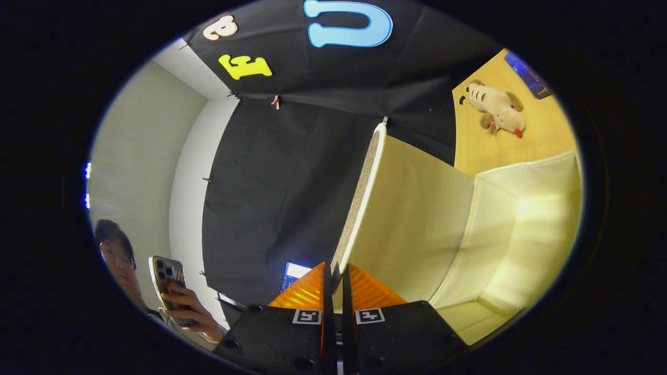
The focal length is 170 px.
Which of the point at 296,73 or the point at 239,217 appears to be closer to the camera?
the point at 296,73

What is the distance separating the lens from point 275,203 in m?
0.992

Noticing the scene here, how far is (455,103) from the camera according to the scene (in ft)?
1.710

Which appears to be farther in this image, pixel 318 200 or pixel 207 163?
pixel 207 163

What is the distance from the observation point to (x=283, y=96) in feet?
3.235

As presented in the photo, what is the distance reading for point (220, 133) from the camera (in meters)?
1.129

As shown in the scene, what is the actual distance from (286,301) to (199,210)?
5.009 feet

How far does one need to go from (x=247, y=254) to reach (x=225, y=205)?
0.426 meters

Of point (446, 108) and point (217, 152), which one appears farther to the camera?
point (217, 152)

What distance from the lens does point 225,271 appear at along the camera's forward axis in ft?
3.350

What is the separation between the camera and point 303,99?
97.4cm

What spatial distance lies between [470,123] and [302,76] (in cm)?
90.2

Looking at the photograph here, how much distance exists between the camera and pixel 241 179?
1.027 m

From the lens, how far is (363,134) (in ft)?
3.072

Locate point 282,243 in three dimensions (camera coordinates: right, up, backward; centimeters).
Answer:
(-34.3, -35.0, -98.1)

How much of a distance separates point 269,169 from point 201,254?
3.623 ft

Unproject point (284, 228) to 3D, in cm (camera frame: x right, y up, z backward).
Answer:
(-32.6, -24.1, -98.0)
